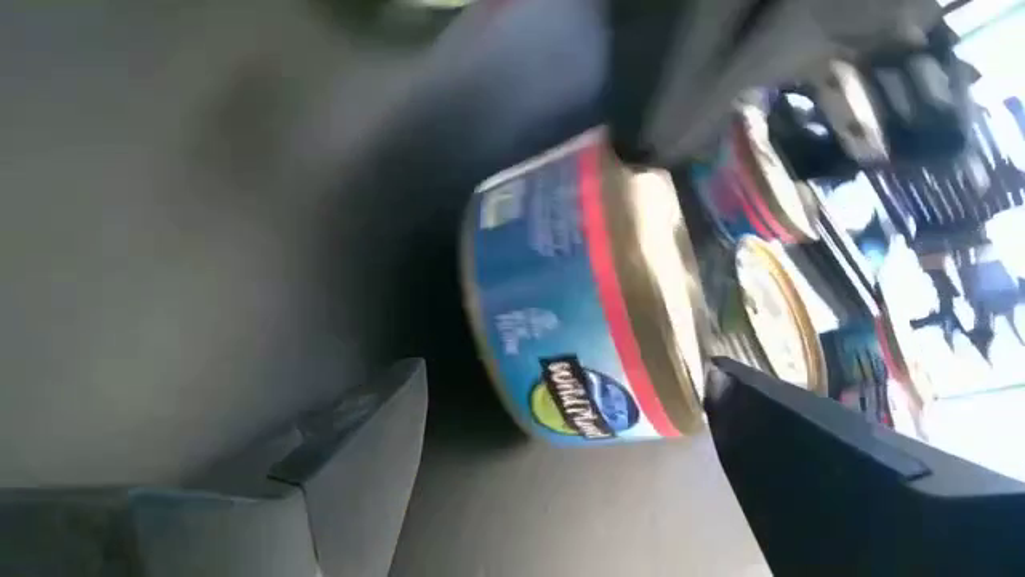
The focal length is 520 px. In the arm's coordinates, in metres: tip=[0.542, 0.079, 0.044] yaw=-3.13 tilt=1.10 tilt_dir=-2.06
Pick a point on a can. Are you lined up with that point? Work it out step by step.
Can: at (582, 282)
Where the gripper would land, going straight down: (567, 382)
Gap right in the image ≈ -0.007 m (as if seen from straight overhead; perspective puts the point's pixel right of the landing spot)
Gap up in the image ≈ 0.017 m
Image right, in the arm's axes = (cos(yaw), sin(yaw)) = (cos(-3.13), sin(-3.13)) = (-1.000, -0.012)
Image up, in the arm's axes = (-sin(yaw), cos(yaw)) = (0.012, -1.000)
Move = gap right × image right + gap up × image up = -0.007 × (-1.000, -0.012) + 0.017 × (0.012, -1.000) = (0.007, -0.017) m
New position = tip + move = (0.542, 0.079) + (0.007, -0.017) = (0.549, 0.062) m
Distance to move = √(0.007² + (-0.017)²) = 0.018 m
Lined up (within 0.02 m)? 0.018 < 0.02, so yes
